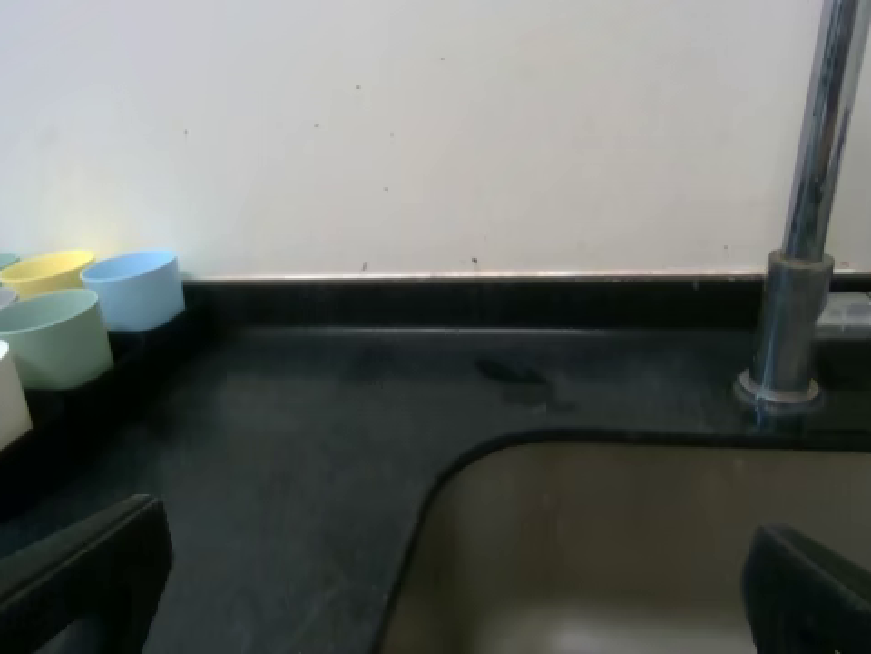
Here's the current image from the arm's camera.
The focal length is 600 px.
### Need depth of the faucet from the camera. (Unit: centimeters) Round it. Reply in plain English.
The camera sees the faucet at a depth of 36 centimetres.

### The faucet, left or right of the fingertips, and how much in centimeters? Round it. Reply in plain English.
To line the gripper up with the faucet, it needs to move 21 centimetres to the right.

